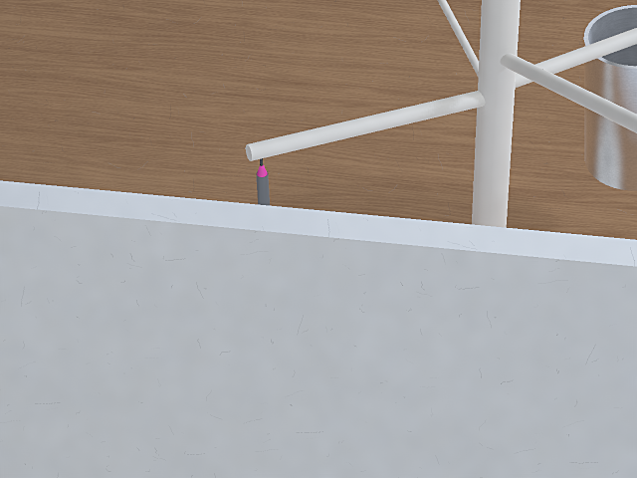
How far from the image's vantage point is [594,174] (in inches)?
50.28

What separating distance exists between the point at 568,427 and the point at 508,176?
0.929 ft

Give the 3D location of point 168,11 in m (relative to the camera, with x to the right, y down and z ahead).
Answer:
(-0.133, -0.202, 1.588)

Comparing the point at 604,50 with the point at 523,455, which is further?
the point at 604,50

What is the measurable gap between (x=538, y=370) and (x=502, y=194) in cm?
29.1

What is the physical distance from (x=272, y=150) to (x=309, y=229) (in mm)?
212

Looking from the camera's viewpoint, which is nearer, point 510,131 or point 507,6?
point 507,6

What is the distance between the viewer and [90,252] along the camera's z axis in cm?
95.0

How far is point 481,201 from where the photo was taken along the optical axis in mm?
1231

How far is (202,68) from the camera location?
5.000 ft

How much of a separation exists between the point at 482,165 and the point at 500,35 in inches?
4.32

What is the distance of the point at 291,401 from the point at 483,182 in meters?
0.283

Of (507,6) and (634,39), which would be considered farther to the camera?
(634,39)

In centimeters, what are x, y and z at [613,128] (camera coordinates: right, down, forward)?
(20.4, -7.6, 123.3)

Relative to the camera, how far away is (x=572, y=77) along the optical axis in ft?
4.930

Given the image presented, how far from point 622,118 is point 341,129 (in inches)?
7.86

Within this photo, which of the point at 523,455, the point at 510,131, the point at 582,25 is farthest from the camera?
the point at 582,25

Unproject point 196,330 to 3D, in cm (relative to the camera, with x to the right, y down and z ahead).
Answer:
(-6.7, 5.0, 97.6)

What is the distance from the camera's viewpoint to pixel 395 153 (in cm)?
143.2

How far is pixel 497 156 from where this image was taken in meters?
1.202

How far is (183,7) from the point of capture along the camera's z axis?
1592 millimetres

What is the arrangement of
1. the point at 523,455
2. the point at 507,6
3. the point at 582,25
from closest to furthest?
the point at 523,455 → the point at 507,6 → the point at 582,25

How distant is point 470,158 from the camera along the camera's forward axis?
1.426m
